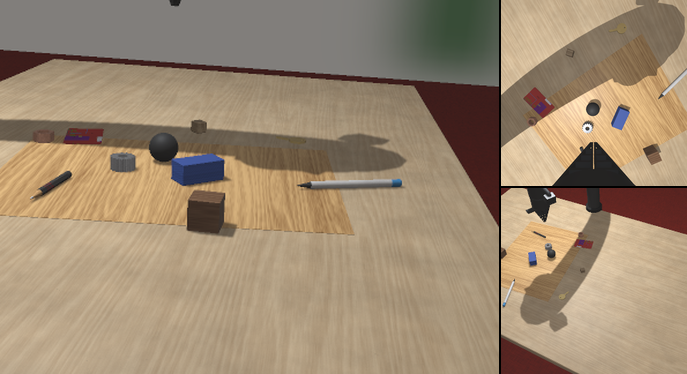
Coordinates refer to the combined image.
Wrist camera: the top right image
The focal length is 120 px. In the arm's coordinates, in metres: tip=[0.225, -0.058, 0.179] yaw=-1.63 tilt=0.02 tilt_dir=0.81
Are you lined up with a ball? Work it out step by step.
Ball: pixel (592, 109)
Going straight down, the gripper lands at: (594, 107)
Offset right in the image ≈ -0.005 m
Offset up in the image ≈ -0.004 m
Image right, in the arm's axes = (cos(yaw), sin(yaw)) = (cos(-1.63), sin(-1.63)) = (-0.059, -0.998)
Image up, in the arm's axes = (-sin(yaw), cos(yaw)) = (0.998, -0.059)
Move = offset right × image right + offset up × image up = -0.005 × (-0.059, -0.998) + (-0.004) × (0.998, -0.059) = (-0.004, 0.005) m
New position = tip + move = (0.225, -0.058) + (-0.004, 0.005) = (0.221, -0.053) m
Distance to move = √((-0.004)² + 0.005²) = 0.006 m
Lined up (within 0.02 m)? 0.006 < 0.02, so yes
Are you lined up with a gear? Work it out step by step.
Gear: pixel (587, 129)
Going straight down, the gripper lands at: (594, 107)
Offset right in the image ≈ -0.022 m
Offset up in the image ≈ -0.078 m
Image right, in the arm's axes = (cos(yaw), sin(yaw)) = (cos(-1.63), sin(-1.63)) = (-0.059, -0.998)
Image up, in the arm's axes = (-sin(yaw), cos(yaw)) = (0.998, -0.059)
Move = offset right × image right + offset up × image up = -0.022 × (-0.059, -0.998) + (-0.078) × (0.998, -0.059) = (-0.077, 0.027) m
New position = tip + move = (0.225, -0.058) + (-0.077, 0.027) = (0.148, -0.031) m
Distance to move = √((-0.077)² + 0.027²) = 0.082 m
Lined up (within 0.02 m)? 0.082 ≥ 0.02, so no
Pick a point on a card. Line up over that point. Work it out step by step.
Card: pixel (538, 102)
Going straight down, the gripper lands at: (594, 107)
Offset right in the image ≈ -0.172 m
Offset up in the image ≈ 0.004 m
Image right, in the arm's axes = (cos(yaw), sin(yaw)) = (cos(-1.63), sin(-1.63)) = (-0.059, -0.998)
Image up, in the arm's axes = (-sin(yaw), cos(yaw)) = (0.998, -0.059)
Move = offset right × image right + offset up × image up = -0.172 × (-0.059, -0.998) + 0.004 × (0.998, -0.059) = (0.014, 0.171) m
New position = tip + move = (0.225, -0.058) + (0.014, 0.171) = (0.239, 0.113) m
Distance to move = √(0.014² + 0.171²) = 0.172 m
Lined up before the move (within 0.02 m)? 0.172 ≥ 0.02, so no
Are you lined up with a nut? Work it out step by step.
Nut: pixel (529, 122)
Going straight down, the gripper lands at: (594, 107)
Offset right in the image ≈ -0.202 m
Offset up in the image ≈ -0.058 m
Image right, in the arm's axes = (cos(yaw), sin(yaw)) = (cos(-1.63), sin(-1.63)) = (-0.059, -0.998)
Image up, in the arm's axes = (-sin(yaw), cos(yaw)) = (0.998, -0.059)
Move = offset right × image right + offset up × image up = -0.202 × (-0.059, -0.998) + (-0.058) × (0.998, -0.059) = (-0.046, 0.205) m
New position = tip + move = (0.225, -0.058) + (-0.046, 0.205) = (0.179, 0.147) m
Distance to move = √((-0.046)² + 0.205²) = 0.210 m
Lined up (within 0.02 m)? 0.210 ≥ 0.02, so no
